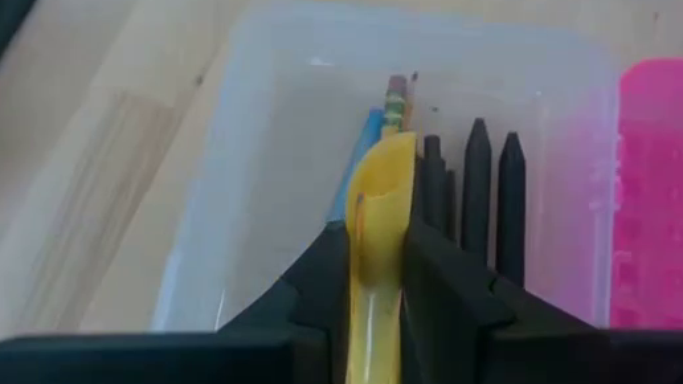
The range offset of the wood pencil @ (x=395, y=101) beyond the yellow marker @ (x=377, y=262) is 64 millimetres.
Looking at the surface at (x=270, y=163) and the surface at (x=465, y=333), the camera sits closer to the surface at (x=465, y=333).
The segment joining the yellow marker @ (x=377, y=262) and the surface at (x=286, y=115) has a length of 91 millimetres.
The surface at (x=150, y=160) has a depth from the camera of 176 millimetres.
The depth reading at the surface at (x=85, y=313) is 165 millimetres.
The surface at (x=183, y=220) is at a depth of 170 millimetres.
